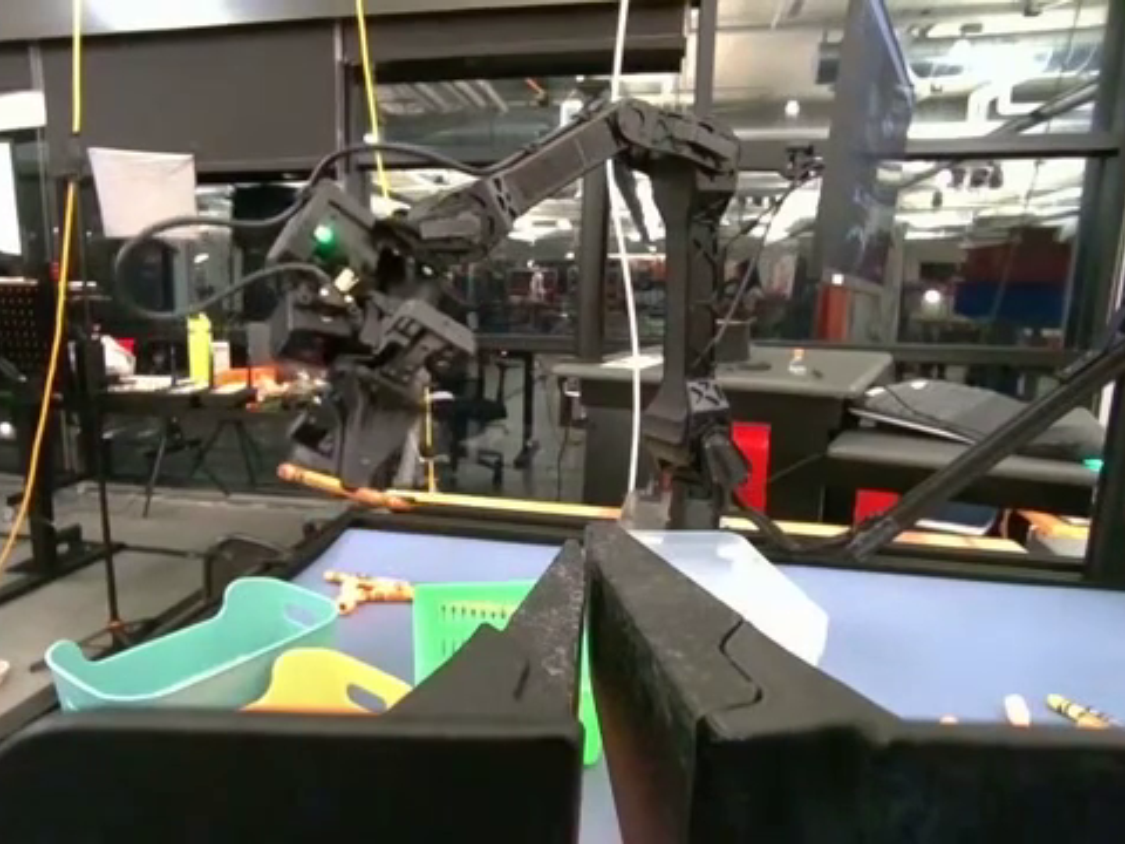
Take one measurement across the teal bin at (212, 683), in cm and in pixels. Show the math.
Actual size ≈ 16.1 cm
Edge pixels: (61, 705), (336, 610)
Size in pixels = √((336 - 61)² + (705 - 610)²) = 291 px
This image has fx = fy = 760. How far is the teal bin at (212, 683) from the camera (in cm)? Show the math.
Depth = focal length × actual size / size in pixels = 760 × 16.1 / 291 = 42.0 cm
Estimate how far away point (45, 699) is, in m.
0.430
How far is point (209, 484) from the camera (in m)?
3.828
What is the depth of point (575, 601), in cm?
8.0
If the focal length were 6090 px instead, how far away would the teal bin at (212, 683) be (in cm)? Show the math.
Depth = focal length × actual size / size in pixels = 6090 × 16.1 / 291 = 336.9 cm
